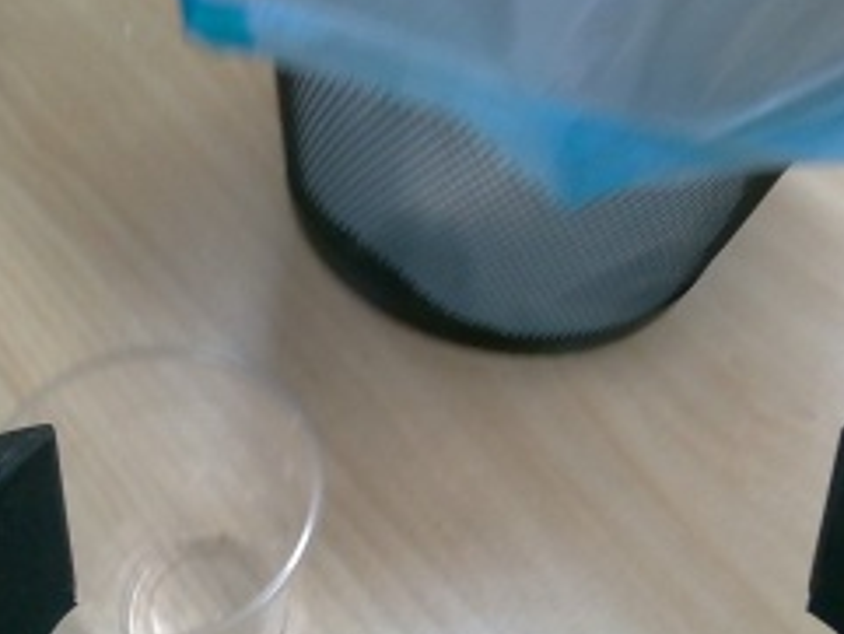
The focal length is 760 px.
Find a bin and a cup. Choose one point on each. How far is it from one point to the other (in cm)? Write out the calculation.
Bin: at (502, 211), depth ≈ 23.9 cm
Cup: at (180, 513), depth ≈ 25.3 cm
Offset in the image plane ≈ 14.2 cm
Depth offset = 25.3 - 23.9 = 1.4 cm
Total distance = sqrt(offset in the image plane^2 + depth offset^2) = sqrt(14.2^2 + 1.4^2) = 14.3 cm
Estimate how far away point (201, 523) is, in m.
0.251
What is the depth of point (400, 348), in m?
0.290
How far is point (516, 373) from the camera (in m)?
0.287
